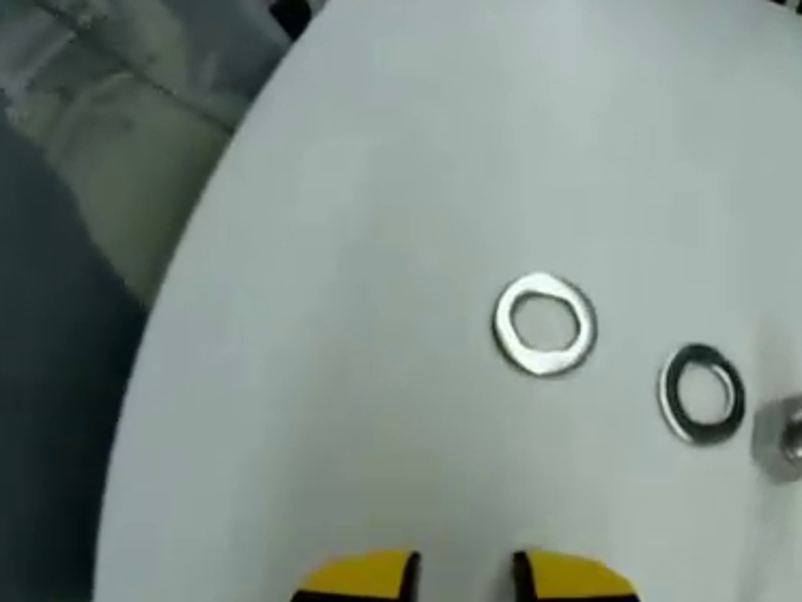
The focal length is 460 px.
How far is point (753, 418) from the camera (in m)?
0.136
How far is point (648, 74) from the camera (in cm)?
20.2
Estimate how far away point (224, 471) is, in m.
0.134
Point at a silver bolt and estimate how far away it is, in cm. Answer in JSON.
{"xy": [800, 431], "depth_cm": 11.5}
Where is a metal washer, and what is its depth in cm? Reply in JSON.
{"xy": [542, 364], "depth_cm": 14.4}
